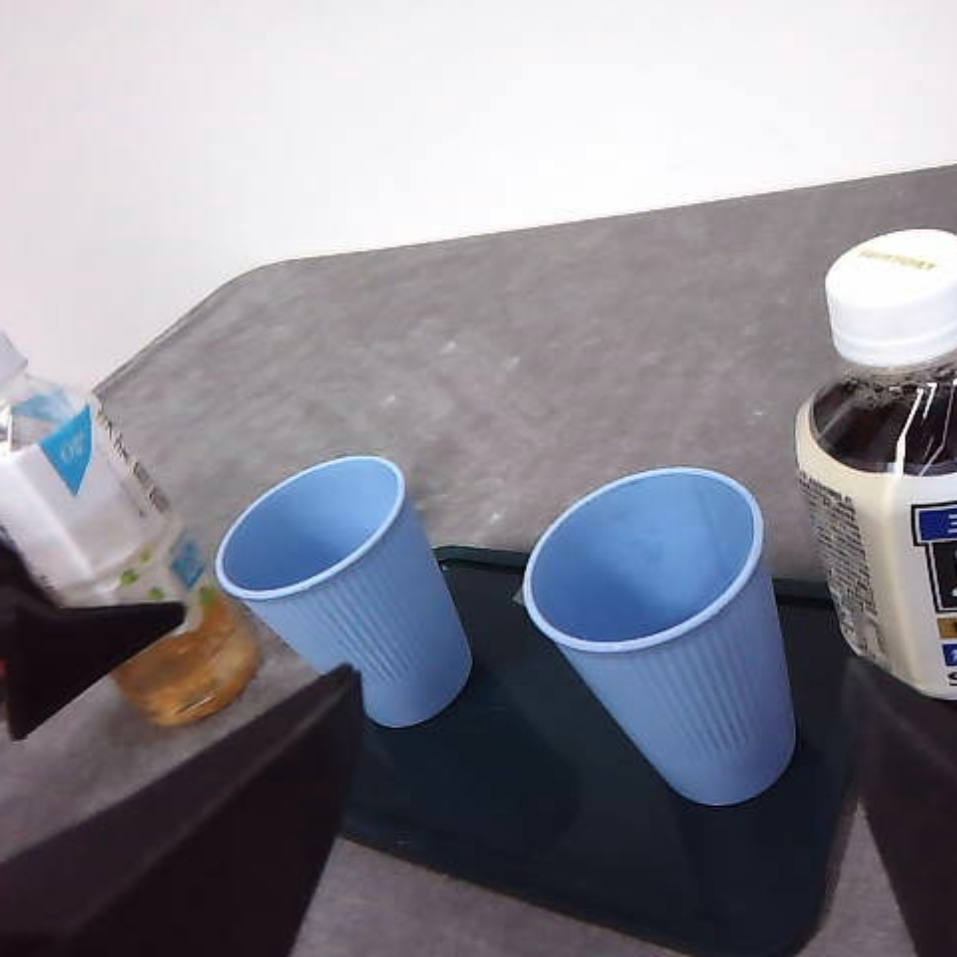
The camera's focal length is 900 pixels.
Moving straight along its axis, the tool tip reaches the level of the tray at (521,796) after 18.8 cm.
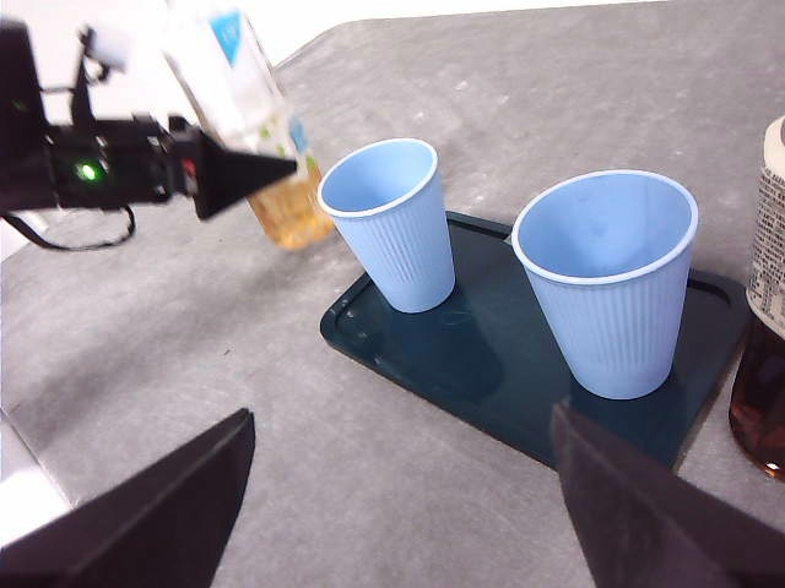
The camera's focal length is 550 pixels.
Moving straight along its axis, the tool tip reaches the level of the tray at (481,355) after 21.9 cm.
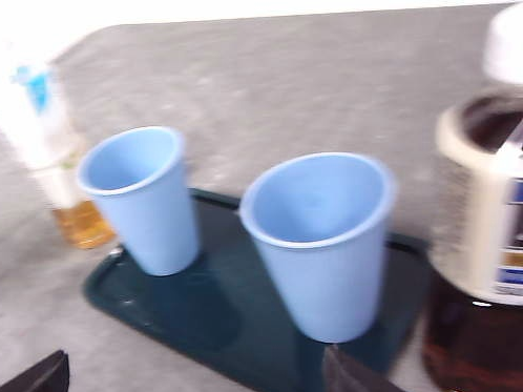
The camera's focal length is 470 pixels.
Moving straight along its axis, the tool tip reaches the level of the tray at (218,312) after 22.1 cm.
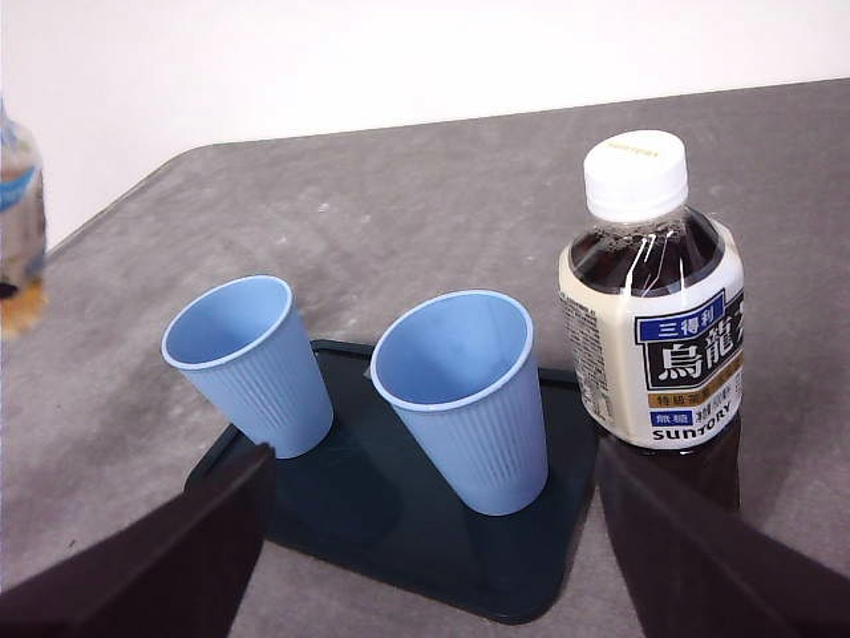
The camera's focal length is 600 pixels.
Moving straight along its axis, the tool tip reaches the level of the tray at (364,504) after 19.4 cm.
